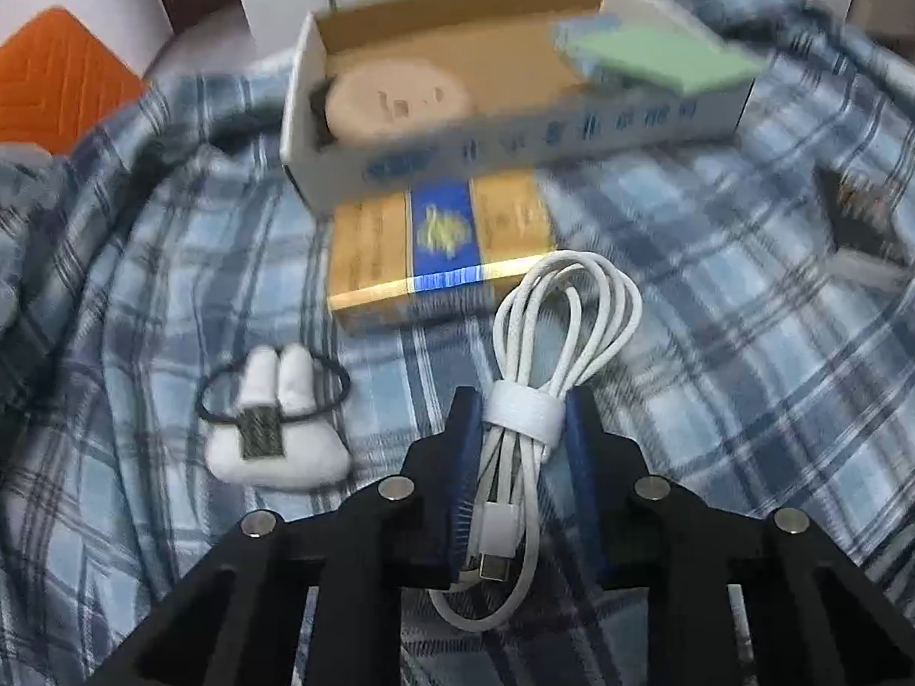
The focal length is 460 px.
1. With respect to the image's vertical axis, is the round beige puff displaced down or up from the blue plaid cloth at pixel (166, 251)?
up
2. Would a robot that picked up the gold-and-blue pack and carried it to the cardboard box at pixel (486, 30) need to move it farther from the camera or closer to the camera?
farther
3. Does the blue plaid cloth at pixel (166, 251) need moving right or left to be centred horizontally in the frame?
right
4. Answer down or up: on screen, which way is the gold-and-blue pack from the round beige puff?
down
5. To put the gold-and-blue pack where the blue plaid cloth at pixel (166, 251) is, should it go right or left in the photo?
left
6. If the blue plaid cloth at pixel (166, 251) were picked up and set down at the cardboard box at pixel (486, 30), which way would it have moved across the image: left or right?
right
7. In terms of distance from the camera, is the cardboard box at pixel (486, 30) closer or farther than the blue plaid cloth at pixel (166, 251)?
farther
